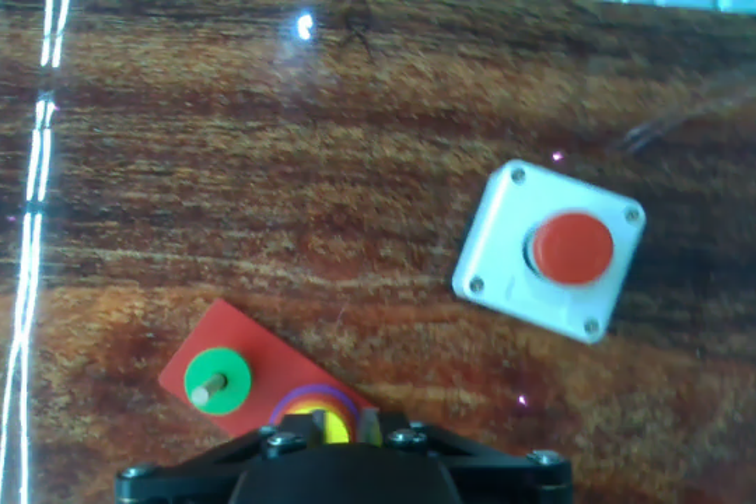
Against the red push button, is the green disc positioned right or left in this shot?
Left
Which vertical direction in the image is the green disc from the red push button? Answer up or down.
Down
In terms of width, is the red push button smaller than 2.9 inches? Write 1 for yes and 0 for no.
1
